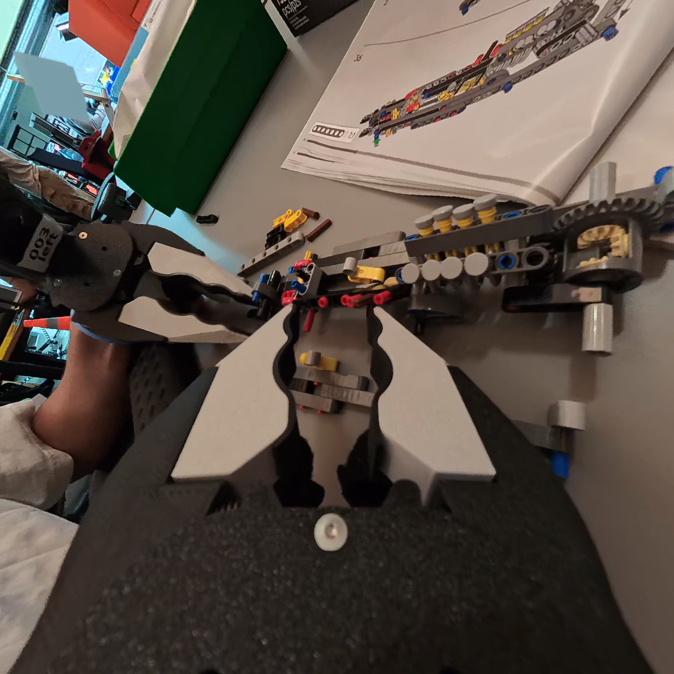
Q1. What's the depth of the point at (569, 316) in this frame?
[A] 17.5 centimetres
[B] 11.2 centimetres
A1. B

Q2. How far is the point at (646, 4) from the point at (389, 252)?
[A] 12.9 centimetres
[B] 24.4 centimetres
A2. A

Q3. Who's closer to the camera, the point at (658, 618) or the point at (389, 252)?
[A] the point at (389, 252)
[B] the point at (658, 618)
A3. B

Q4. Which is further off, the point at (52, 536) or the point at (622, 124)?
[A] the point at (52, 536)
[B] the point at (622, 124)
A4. A

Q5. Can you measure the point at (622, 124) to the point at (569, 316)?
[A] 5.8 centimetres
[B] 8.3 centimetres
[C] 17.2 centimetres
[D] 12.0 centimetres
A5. B

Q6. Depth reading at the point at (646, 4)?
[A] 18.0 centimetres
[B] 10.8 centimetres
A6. B

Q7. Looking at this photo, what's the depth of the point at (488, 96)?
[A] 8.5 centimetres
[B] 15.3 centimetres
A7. B

